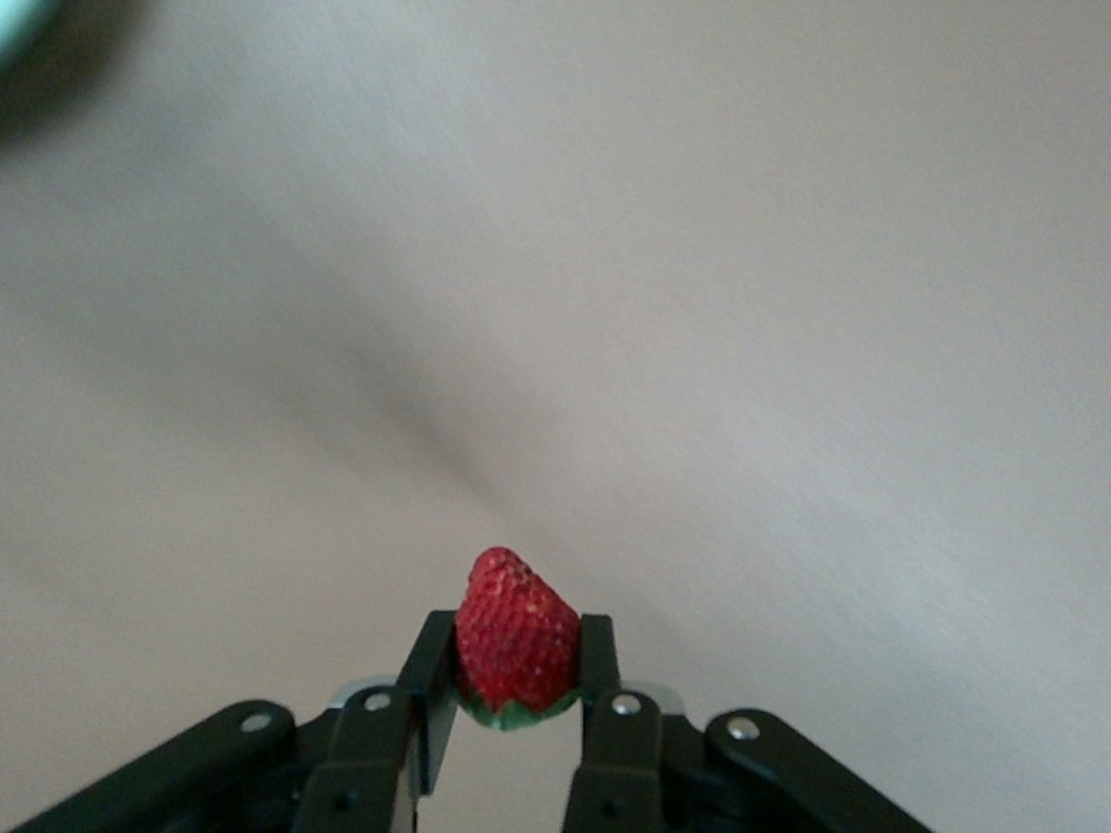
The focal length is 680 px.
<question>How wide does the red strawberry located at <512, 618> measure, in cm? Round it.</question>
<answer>3 centimeters</answer>
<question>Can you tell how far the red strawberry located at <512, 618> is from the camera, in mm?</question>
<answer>141 millimeters</answer>
